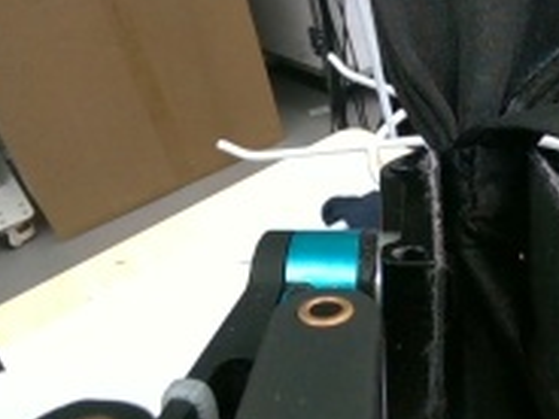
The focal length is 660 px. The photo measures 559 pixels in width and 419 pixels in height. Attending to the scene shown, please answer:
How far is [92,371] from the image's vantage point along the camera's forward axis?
0.499 metres

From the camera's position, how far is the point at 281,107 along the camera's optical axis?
2496mm

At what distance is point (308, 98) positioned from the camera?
8.214 feet

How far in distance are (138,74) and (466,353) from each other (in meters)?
1.964

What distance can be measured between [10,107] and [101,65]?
0.249 m

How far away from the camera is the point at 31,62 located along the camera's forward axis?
1.834 meters

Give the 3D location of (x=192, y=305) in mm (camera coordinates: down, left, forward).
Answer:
(73, 63, 534)

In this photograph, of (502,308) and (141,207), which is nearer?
(502,308)

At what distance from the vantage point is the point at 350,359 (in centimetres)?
6.2

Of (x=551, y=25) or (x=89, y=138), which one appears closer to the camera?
(x=551, y=25)

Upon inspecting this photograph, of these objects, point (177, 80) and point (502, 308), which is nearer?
point (502, 308)

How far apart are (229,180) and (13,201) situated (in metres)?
0.616

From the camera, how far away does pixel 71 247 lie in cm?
204.5

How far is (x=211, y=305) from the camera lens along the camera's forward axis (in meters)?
0.527

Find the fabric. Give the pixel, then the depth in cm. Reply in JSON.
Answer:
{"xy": [502, 47], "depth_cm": 11.2}

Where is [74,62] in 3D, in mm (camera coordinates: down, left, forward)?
(-395, 529, 1882)

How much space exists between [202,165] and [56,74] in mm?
511

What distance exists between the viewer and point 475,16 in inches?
4.51
